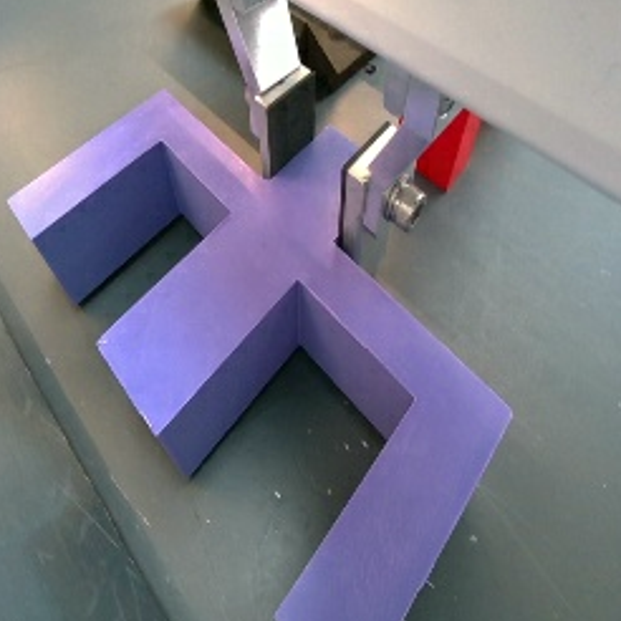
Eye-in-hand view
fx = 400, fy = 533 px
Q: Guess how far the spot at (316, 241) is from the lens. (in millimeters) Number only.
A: 133
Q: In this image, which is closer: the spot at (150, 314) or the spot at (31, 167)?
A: spot at (150, 314)
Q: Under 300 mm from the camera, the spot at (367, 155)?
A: Yep
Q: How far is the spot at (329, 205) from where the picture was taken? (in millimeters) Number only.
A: 140
